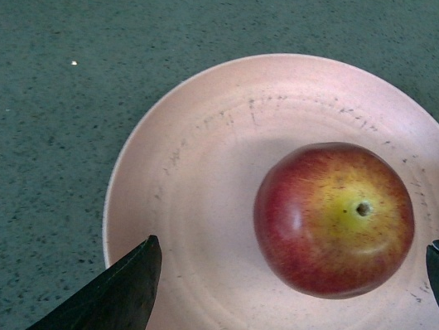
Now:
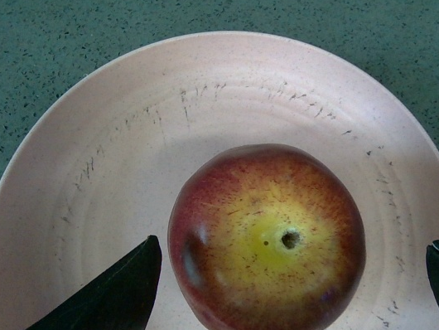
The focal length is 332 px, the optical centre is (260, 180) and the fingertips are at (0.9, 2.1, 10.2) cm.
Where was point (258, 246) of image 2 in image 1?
[340, 212]
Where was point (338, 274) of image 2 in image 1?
[398, 236]
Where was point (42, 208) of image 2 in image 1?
[141, 186]
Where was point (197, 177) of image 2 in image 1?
[289, 162]
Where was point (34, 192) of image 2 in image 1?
[137, 173]
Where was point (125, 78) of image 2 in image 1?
[208, 86]
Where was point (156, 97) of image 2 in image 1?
[230, 103]
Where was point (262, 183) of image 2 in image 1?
[344, 167]
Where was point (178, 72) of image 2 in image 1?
[249, 84]
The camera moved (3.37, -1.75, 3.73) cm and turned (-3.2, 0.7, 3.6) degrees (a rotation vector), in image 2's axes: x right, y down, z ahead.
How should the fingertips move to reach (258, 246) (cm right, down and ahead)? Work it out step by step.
In image 1: (340, 212)
Lens distortion: small
With the camera's turn undone = (340, 212) rotated by (3.2, -0.7, -3.6) degrees = (337, 188)
Disparity in x = 337 - 258 = 79 px
Pixels from centre = 337 - 260 = 77 px
Depth = (focal length * move right - pixels from centre * move ahead) / disparity = (332 * 3.37 - 77 * 3.73) / 79 = (1118.84 - 287.21) / 79 = 831.63 / 79 = 10.5 cm
Right of the camera = (x - centre x) * depth / focal length = (258 - 260) * 10.5 / 332 = -0.1 cm
Down from the camera = (y - centre y) * depth / focal length = (246 - 180) * 10.5 / 332 = 2.1 cm
Offset = (right, down, depth) - fingertips = (-0.1, 2.1, 10.5) - (0.9, 2.1, 10.2) = (-1.0, 0.0, 0.3) cm
Between the fingers? yes
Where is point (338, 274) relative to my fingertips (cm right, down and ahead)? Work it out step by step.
In image 1: (398, 236)
Lens distortion: small
With the camera's turn undone = (398, 236) rotated by (3.2, -0.7, -3.6) degrees = (395, 208)
Disparity in y = 208 - 274 = -66 px
Pixels from centre = 208 - 180 = 28 px
Depth = (focal length * move down - pixels from centre * move ahead) / disparity = (332 * (-1.75) - 28 * 3.73) / (-66) = (-581 - 104.44) / (-66) = -685.44 / (-66) = 10.4 cm
Right of the camera = (x - centre x) * depth / focal length = (338 - 260) * 10.4 / 332 = 2.4 cm
Down from the camera = (y - centre y) * depth / focal length = (274 - 180) * 10.4 / 332 = 2.9 cm
Offset = (right, down, depth) - fingertips = (2.4, 2.9, 10.4) - (0.9, 2.1, 10.2) = (1.5, 0.8, 0.2) cm
Between the fingers? yes
